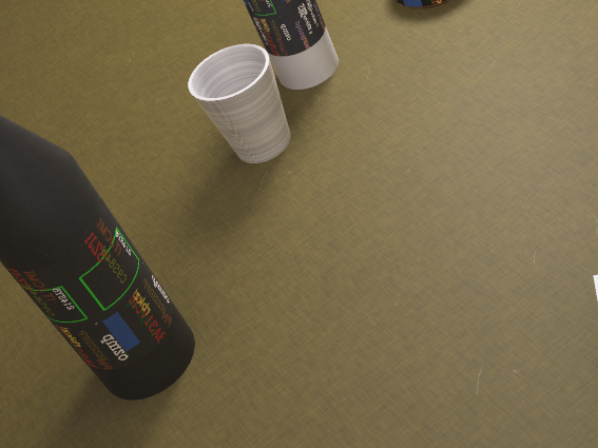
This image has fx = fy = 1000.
1. Is the spot at pixel column 498, row 127 nearer than 60 in to the camera or not? True or false?
true
2. Estimate how far from the lens the bottle at column 53, row 232 is.
24.5 in
3. Tell me the distance from the viewpoint to the cup at column 247, row 109.
32.6 in
4. How far into the scene is the spot at pixel column 269, row 244, counting from the camera?
31.6 in
5. The bottle at column 53, row 232 from the spot at pixel column 485, row 37, distance?
17.8 in
